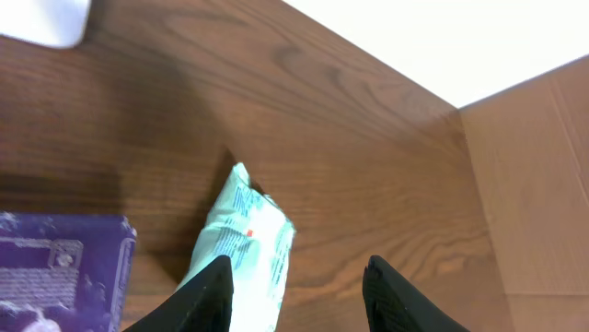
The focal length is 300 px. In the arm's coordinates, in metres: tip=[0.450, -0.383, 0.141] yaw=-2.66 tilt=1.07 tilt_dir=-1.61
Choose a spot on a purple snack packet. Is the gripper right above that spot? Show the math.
Purple snack packet: pixel (66, 253)
Where the gripper would land: (145, 281)
Gap right in the picture ~ -0.051 m
Gap up in the picture ~ 0.009 m
Picture right, in the arm's axes = (cos(yaw), sin(yaw)) = (cos(-2.66), sin(-2.66)) = (-0.886, -0.463)
Picture up, in the arm's axes = (-sin(yaw), cos(yaw)) = (0.463, -0.886)
Move = gap right * picture right + gap up * picture up = -0.051 * (-0.886, -0.463) + 0.009 * (0.463, -0.886) = (0.049, 0.016) m
New position = tip + move = (0.450, -0.383) + (0.049, 0.016) = (0.499, -0.367) m
Length of the move = sqrt(0.049**2 + 0.016**2) = 0.052 m
Lined up (within 0.02 m)? 0.052 >= 0.02, so no
